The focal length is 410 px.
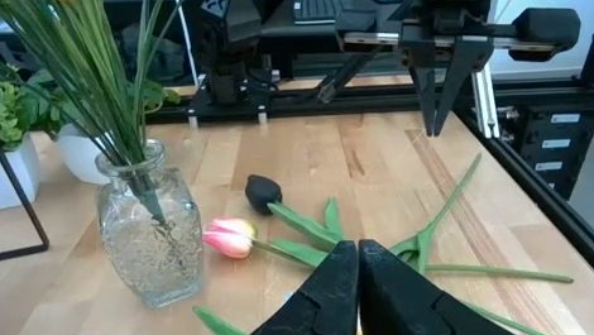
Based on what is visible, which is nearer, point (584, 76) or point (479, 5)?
point (479, 5)

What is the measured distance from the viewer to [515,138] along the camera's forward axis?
26.96 inches

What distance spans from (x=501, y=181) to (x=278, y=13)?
711 millimetres

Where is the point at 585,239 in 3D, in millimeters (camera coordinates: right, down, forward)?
(268, 67, 367)

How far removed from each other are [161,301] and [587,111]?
2.258ft

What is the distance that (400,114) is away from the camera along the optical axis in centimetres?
65.0

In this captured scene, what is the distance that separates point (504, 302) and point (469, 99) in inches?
15.39

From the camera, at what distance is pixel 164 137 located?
0.617m

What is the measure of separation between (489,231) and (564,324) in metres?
0.112

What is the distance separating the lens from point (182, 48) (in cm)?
95.3

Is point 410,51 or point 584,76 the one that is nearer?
point 410,51

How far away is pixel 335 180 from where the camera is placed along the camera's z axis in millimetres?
486

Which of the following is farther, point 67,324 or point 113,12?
point 113,12

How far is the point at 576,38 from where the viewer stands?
1.009 feet

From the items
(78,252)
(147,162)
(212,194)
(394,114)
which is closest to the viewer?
(147,162)

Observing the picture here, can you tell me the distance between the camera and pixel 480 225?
399mm

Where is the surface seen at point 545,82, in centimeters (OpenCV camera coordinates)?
(41.9, -14.3, 68.3)

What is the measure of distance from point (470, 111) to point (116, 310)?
1.794 ft

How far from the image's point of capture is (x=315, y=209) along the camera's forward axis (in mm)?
436

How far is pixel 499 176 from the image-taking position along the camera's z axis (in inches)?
18.84

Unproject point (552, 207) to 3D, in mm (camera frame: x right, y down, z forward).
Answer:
(267, 42, 415)

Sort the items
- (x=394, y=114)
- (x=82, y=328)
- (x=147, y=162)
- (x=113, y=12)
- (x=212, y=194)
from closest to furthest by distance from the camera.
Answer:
(x=147, y=162) < (x=82, y=328) < (x=212, y=194) < (x=394, y=114) < (x=113, y=12)

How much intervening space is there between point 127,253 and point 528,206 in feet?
1.278
